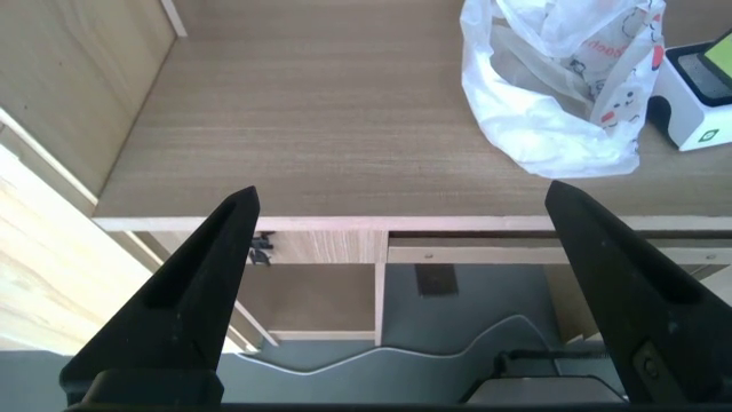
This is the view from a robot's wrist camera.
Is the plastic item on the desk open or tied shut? It is open at the top.
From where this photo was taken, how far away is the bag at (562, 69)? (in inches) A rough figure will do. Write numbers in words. twenty inches
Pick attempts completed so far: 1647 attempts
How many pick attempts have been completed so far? 1647 pick attempts have been completed so far.
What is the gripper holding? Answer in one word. Nothing
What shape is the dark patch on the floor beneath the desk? Roughly rectangular
